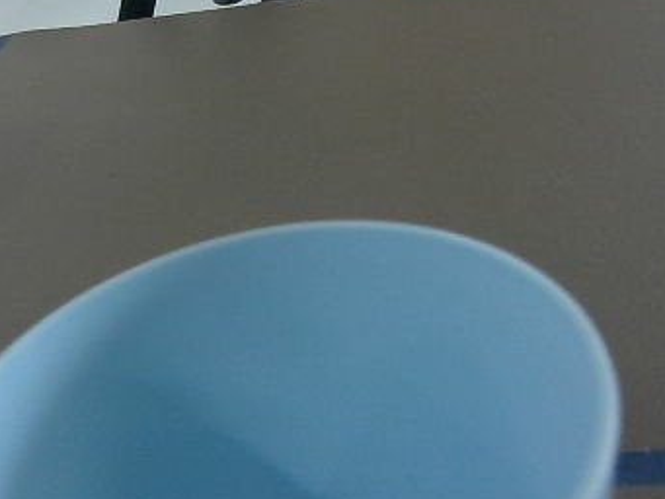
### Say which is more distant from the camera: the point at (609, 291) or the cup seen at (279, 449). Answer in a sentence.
Comparing how far the point at (609, 291) and the cup seen at (279, 449) are from the camera, the farther is the point at (609, 291).

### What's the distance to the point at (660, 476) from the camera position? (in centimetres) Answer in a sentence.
From the viewpoint of this photo, the point at (660, 476) is 20 centimeters away.

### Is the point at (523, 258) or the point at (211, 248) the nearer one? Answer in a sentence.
From the camera's viewpoint, the closer of the point at (523, 258) and the point at (211, 248) is the point at (211, 248).

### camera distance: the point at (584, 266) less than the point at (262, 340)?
no

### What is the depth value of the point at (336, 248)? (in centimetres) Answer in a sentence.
The distance between the lens and the point at (336, 248) is 13 centimeters.

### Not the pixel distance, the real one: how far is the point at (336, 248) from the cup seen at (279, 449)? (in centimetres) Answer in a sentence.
The distance from the point at (336, 248) to the cup seen at (279, 449) is 4 centimeters.

